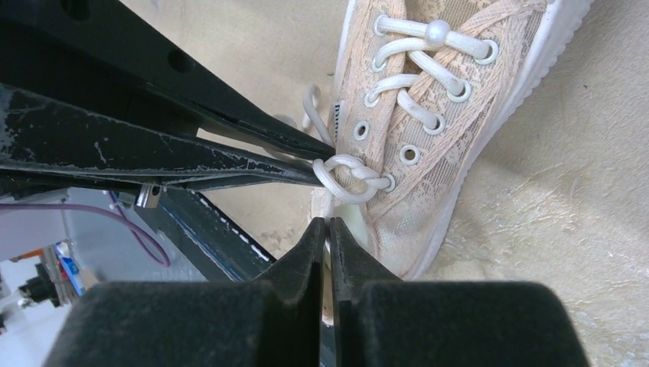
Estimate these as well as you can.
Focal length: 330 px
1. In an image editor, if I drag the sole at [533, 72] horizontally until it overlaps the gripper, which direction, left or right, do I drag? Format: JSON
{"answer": "left"}
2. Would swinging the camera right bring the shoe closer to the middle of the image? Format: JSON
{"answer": "yes"}
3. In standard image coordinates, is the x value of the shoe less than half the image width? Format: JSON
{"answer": "no"}
